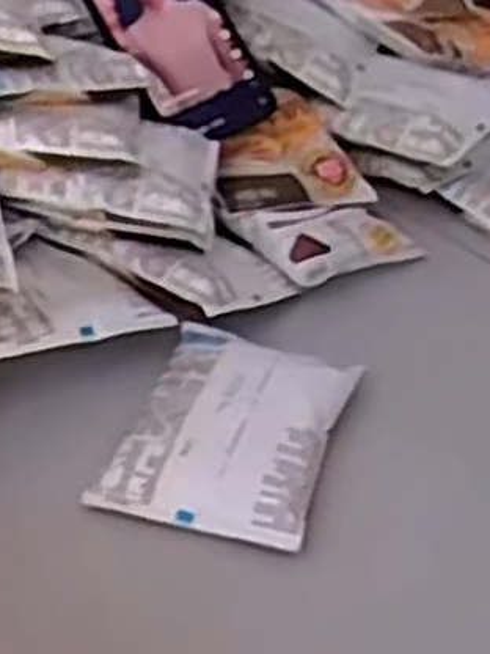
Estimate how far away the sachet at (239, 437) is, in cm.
57.1
